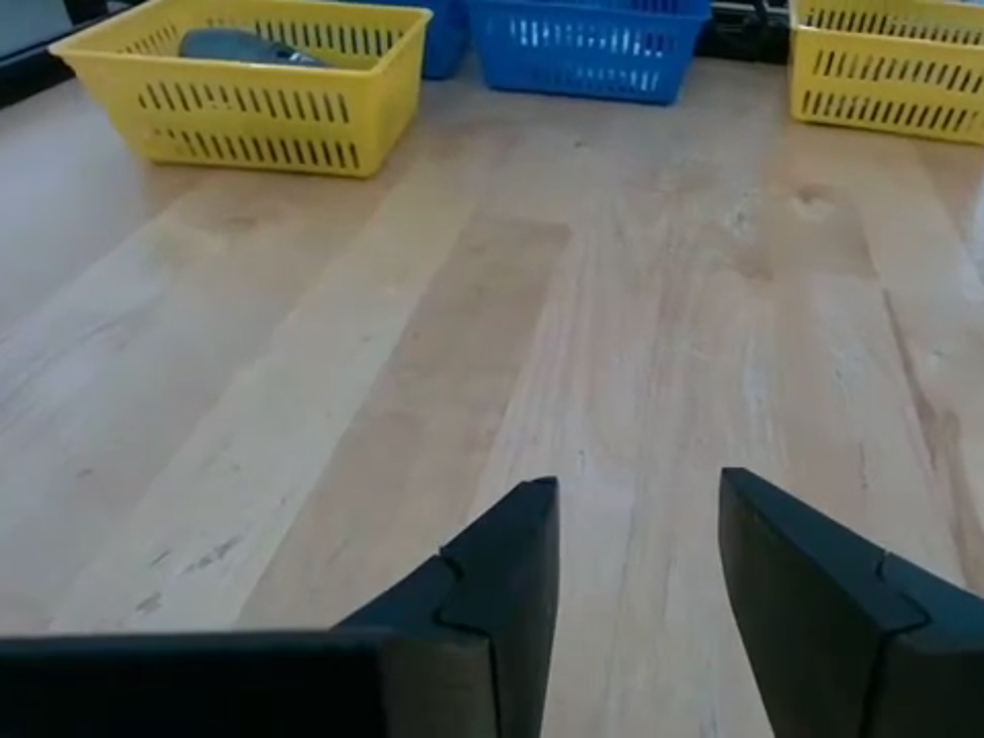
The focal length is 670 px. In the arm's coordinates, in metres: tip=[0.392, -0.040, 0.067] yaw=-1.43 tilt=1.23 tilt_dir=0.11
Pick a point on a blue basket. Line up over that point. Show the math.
Blue basket: at (605, 50)
Going straight down, the gripper lands at: (594, 694)
Offset right in the picture ≈ 0.010 m
Offset up in the picture ≈ 0.375 m
Picture right, in the arm's axes = (cos(yaw), sin(yaw)) = (cos(-1.43), sin(-1.43)) = (0.140, -0.990)
Picture up, in the arm's axes = (-sin(yaw), cos(yaw)) = (0.990, 0.140)
Move = offset right · picture right + offset up · picture up = 0.010 · (0.140, -0.990) + 0.375 · (0.990, 0.140) = (0.373, 0.043) m
Goal = tip + move = (0.392, -0.040) + (0.373, 0.043) = (0.765, 0.003) m
Distance to move = √(0.373² + 0.043²) = 0.375 m
Already lined up (within 0.02 m)? 0.375 ≥ 0.02, so no
